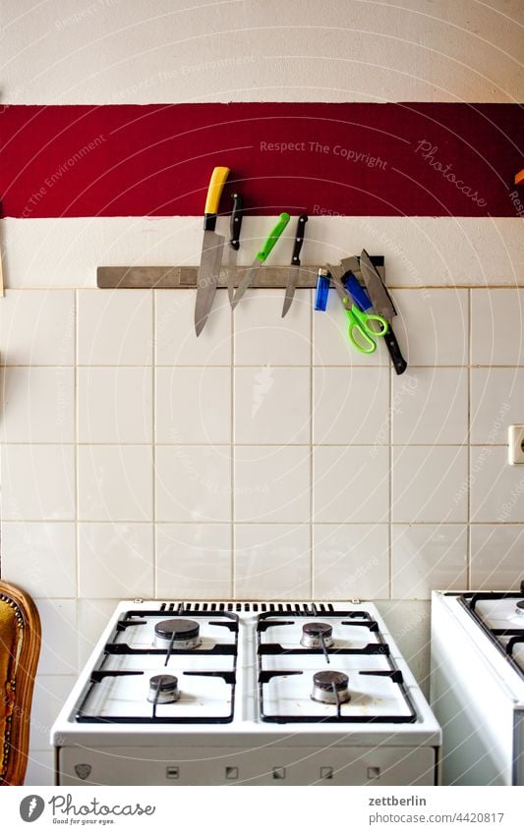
How wide is the black handled knife at (381, 308) where the fingers would close on it?

0.03 m

Let me know whether the green handled knife at (261, 257) exceeds 0.028 m in width. Return a boolean.

False

From the image, estimate how long the stove front panel really is.

0.53 m

Please compute the straight-line distance between the black handled knife at (381, 308) and the stove front panel at (249, 767).

0.82 m

